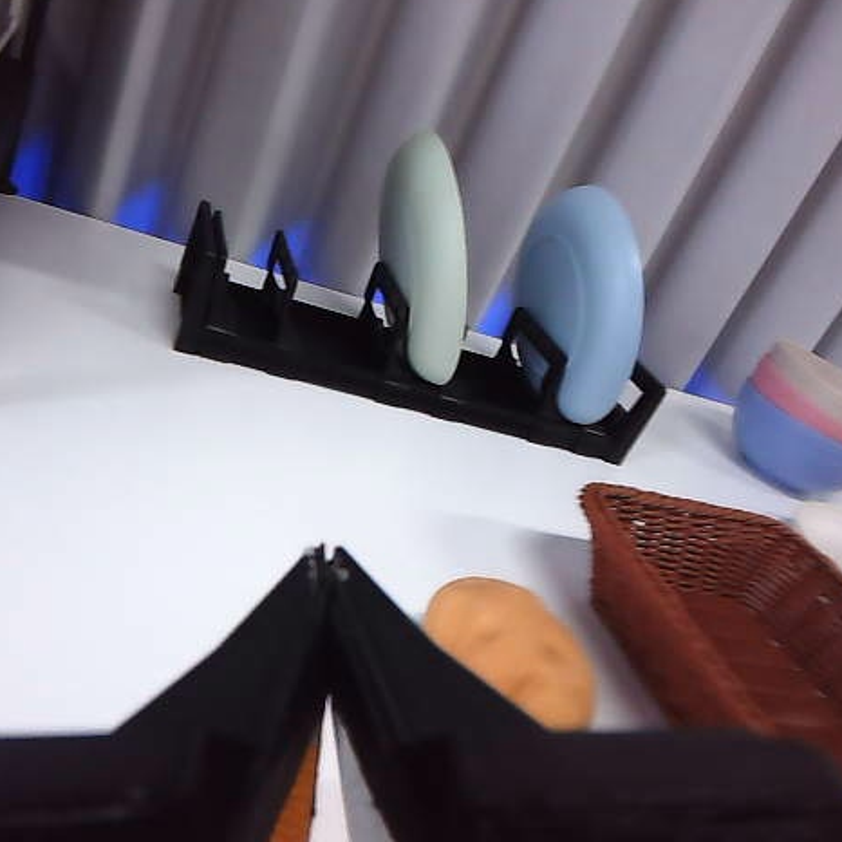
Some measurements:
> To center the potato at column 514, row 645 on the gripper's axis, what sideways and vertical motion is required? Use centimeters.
right: 8.2 centimeters / down: 15.1 centimeters
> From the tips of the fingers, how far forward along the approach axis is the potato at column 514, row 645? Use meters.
around 0.185 meters
